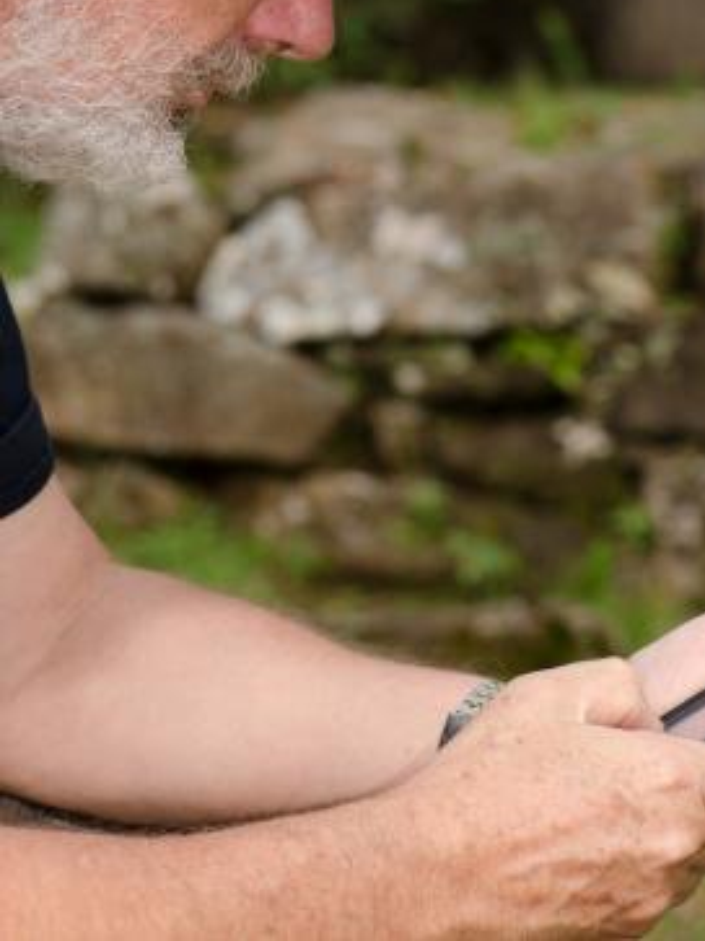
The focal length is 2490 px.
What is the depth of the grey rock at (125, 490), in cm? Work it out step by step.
Edges: (67, 493), (188, 493)
Actual span ≈ 27.2 cm
Span in the image = 188 - 67 = 121 px
Distance from the camera = focal length * actual span / span in the image = 2490 * 27.2 / 121 = 559.7 cm
